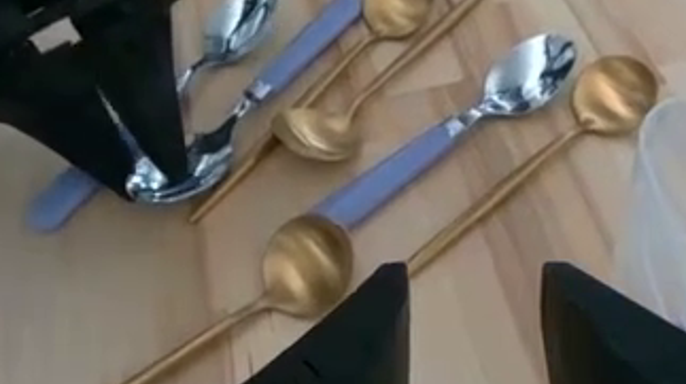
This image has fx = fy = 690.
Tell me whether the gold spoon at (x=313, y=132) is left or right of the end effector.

Left

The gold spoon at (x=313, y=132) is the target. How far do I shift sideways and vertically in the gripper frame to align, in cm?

Left 5.9 cm / down 3.6 cm

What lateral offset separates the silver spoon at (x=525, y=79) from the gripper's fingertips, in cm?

Right 3.8 cm

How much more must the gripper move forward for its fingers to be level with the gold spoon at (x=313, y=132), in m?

About 0.195 m

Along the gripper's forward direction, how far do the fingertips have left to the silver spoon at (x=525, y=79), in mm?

About 222 mm

